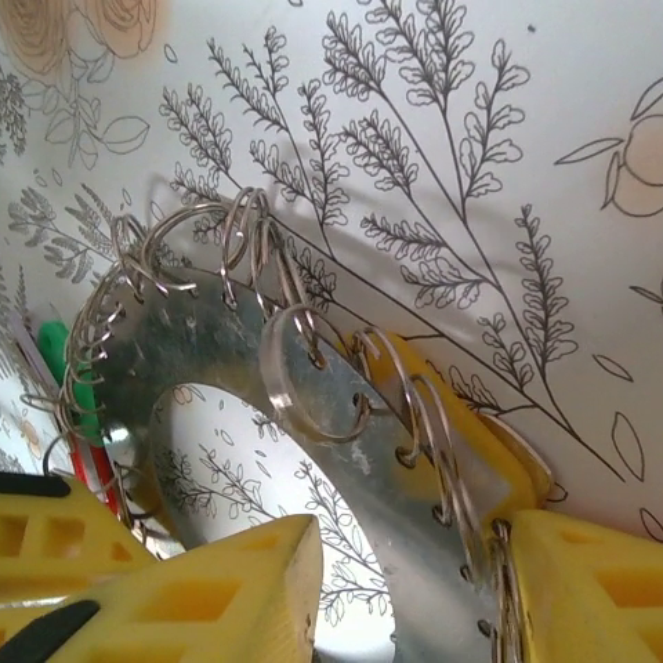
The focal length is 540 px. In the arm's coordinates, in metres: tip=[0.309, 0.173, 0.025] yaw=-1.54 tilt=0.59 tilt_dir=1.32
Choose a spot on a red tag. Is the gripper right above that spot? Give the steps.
Red tag: pixel (97, 468)
Spot straight below the gripper: (430, 523)
Offset right in the image ≈ -0.140 m
Offset up in the image ≈ -0.036 m (measured in the arm's xy plane; from this camera angle, the point appears above the landing spot)
Image right, in the arm's axes = (cos(yaw), sin(yaw)) = (cos(-1.54), sin(-1.54)) = (0.031, -1.000)
Image up, in the arm's axes = (-sin(yaw), cos(yaw)) = (1.000, 0.031)
Move = offset right × image right + offset up × image up = -0.140 × (0.031, -1.000) + (-0.036) × (1.000, 0.031) = (-0.040, 0.139) m
Goal = tip + move = (0.309, 0.173) + (-0.040, 0.139) = (0.269, 0.312) m
Length of the move = √((-0.040)² + 0.139²) = 0.145 m
Lined up (within 0.02 m)? 0.145 ≥ 0.02, so no
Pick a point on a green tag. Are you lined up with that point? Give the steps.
Green tag: pixel (80, 390)
Spot straight below the gripper: (430, 523)
Offset right in the image ≈ -0.134 m
Offset up in the image ≈ -0.004 m
Image right, in the arm's axes = (cos(yaw), sin(yaw)) = (cos(-1.54), sin(-1.54)) = (0.031, -1.000)
Image up, in the arm's axes = (-sin(yaw), cos(yaw)) = (1.000, 0.031)
Move = offset right × image right + offset up × image up = -0.134 × (0.031, -1.000) + (-0.004) × (1.000, 0.031) = (-0.008, 0.134) m
Goal = tip + move = (0.309, 0.173) + (-0.008, 0.134) = (0.301, 0.307) m
Length of the move = √((-0.008)² + 0.134²) = 0.134 m
Lined up (within 0.02 m)? 0.134 ≥ 0.02, so no
